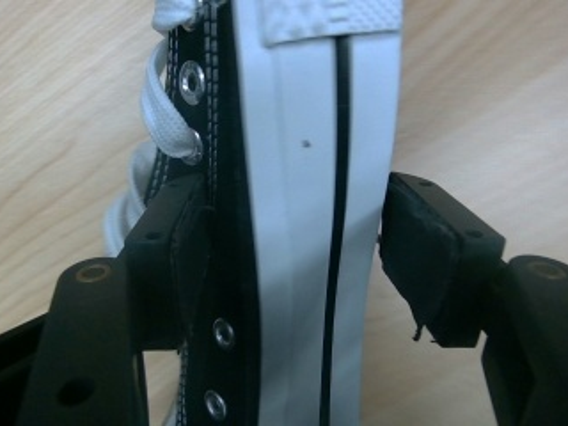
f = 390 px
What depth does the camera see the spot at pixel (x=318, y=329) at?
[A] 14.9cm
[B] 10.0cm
[B]
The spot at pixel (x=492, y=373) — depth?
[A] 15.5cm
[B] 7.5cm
[B]
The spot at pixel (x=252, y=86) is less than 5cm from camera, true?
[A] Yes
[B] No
[B]
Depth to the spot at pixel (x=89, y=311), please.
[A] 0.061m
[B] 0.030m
[A]
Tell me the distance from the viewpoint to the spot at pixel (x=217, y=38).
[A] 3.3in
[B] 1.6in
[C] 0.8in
[A]
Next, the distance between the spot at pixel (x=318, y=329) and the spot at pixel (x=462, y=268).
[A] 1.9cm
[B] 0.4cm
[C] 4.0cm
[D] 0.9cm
[C]
